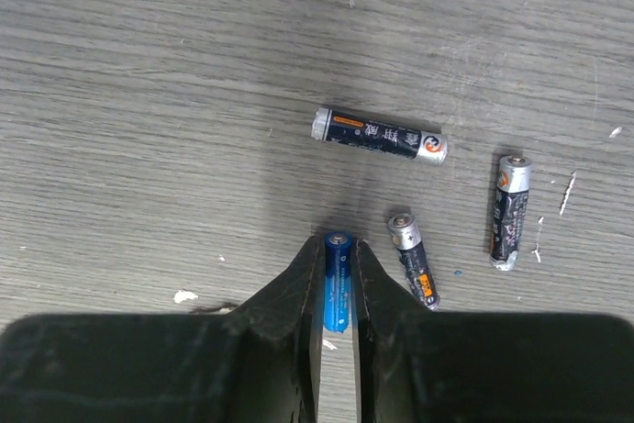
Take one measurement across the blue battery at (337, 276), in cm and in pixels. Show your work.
Real size ≈ 3.6 cm
Edges: (337, 332), (338, 232)
Apparent size = √((338 - 337)² + (332 - 232)²) = 100 px
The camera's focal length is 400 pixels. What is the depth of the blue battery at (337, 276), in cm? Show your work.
Depth = focal length · real size / apparent size = 400 · 3.6 / 100 = 14.4 cm
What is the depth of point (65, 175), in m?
0.138
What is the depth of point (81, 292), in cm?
16.4
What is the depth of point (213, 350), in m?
0.036
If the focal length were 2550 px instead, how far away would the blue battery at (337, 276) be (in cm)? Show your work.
Depth = focal length · real size / apparent size = 2550 · 3.6 / 100 = 91.8 cm
